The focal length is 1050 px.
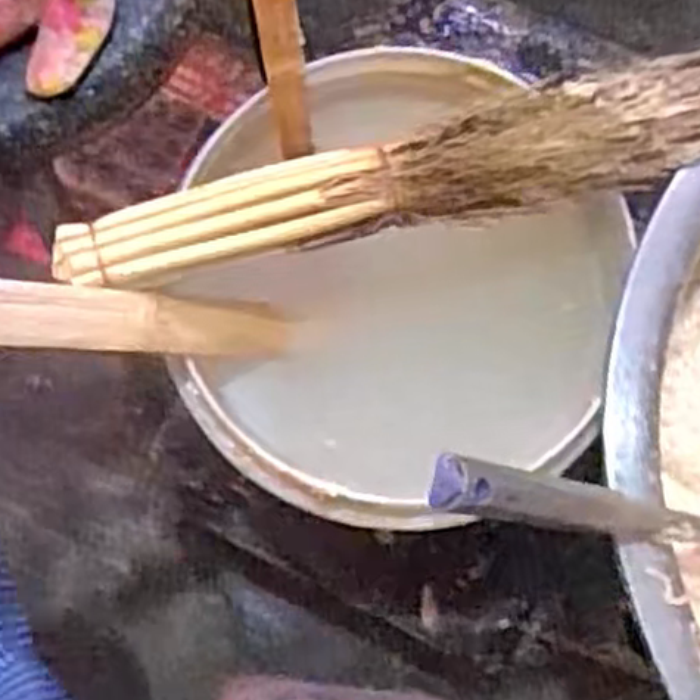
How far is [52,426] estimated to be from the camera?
0.91m

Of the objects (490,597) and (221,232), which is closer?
(221,232)

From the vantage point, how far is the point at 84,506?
0.89m

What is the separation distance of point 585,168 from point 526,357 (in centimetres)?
14.4

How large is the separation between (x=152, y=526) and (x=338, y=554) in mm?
206

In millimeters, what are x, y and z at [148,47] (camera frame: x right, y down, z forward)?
(-95, -142, 490)

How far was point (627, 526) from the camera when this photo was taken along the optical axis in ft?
1.58

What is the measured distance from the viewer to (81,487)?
890mm

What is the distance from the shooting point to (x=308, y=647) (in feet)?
2.84

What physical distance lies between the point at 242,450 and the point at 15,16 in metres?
0.24

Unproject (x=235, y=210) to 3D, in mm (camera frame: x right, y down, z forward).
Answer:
(-57, -69, 513)

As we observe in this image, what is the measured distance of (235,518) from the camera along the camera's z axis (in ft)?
2.50

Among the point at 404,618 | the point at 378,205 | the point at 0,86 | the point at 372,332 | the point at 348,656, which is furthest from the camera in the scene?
the point at 348,656

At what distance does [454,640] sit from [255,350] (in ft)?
0.98

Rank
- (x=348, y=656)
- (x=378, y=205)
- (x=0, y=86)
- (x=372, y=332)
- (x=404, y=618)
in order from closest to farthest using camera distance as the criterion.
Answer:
1. (x=0, y=86)
2. (x=378, y=205)
3. (x=372, y=332)
4. (x=404, y=618)
5. (x=348, y=656)

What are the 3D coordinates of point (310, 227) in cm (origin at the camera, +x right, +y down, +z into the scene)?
(-2.0, -6.1, 52.3)

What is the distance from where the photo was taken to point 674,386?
62.4 centimetres

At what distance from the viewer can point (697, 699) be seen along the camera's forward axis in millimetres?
503

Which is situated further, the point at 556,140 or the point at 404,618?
the point at 404,618

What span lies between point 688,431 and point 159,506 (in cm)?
45.4

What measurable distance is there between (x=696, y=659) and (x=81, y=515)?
1.781 feet

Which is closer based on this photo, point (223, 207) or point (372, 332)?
point (223, 207)

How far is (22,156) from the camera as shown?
486 mm
